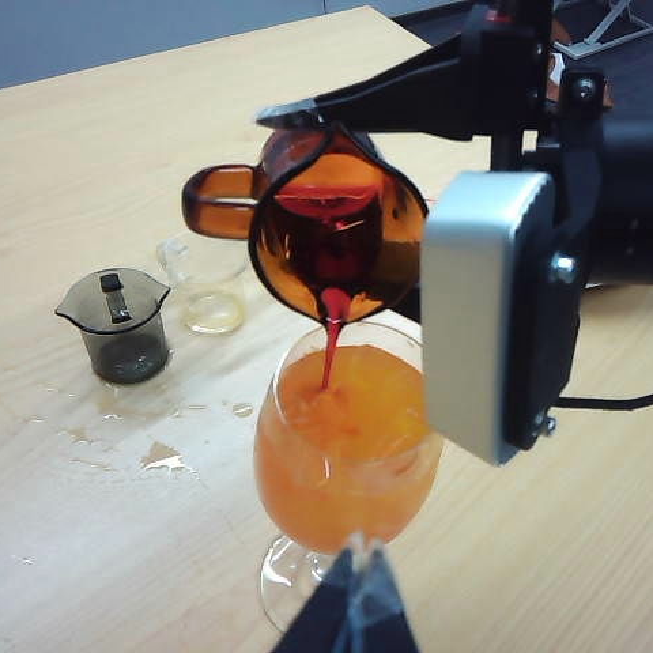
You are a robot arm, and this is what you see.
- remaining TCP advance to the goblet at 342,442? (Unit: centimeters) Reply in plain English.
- About 10.9 cm, forward only.
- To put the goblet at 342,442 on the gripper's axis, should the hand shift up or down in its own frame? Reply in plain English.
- The gripper should go down.
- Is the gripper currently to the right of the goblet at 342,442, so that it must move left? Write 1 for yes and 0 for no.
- 1
